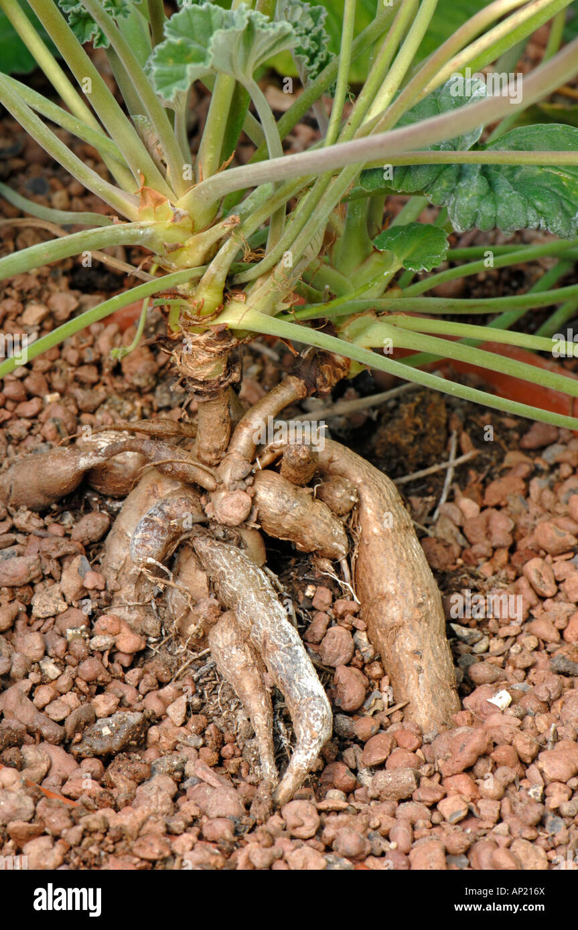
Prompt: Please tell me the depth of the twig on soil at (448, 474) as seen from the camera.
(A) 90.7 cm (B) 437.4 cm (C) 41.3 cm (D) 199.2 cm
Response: C

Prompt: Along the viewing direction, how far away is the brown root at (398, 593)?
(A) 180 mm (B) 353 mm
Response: B

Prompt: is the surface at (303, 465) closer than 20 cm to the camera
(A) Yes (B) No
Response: B

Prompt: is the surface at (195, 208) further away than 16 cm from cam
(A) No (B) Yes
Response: B

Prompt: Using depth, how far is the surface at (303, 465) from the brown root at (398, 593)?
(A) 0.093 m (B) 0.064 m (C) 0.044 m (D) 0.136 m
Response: C

